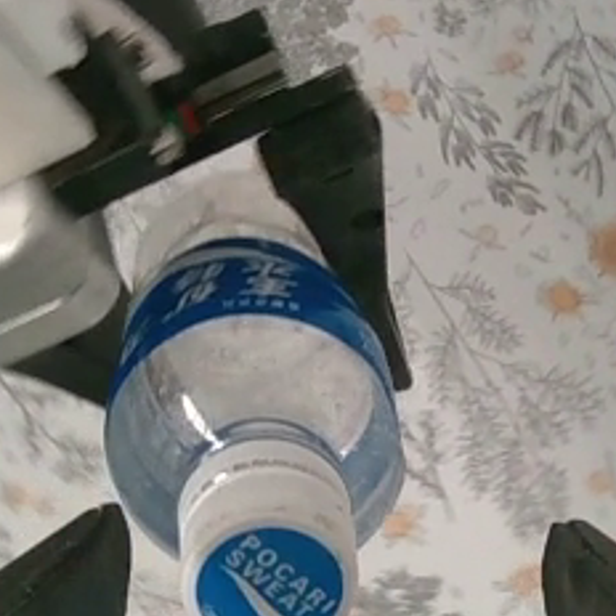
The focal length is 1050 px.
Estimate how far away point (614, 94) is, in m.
0.531
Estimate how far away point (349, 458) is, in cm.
20.5
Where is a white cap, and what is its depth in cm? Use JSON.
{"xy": [264, 508], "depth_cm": 16.9}
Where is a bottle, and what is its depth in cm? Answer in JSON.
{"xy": [250, 407], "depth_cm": 19.6}
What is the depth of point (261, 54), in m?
0.197
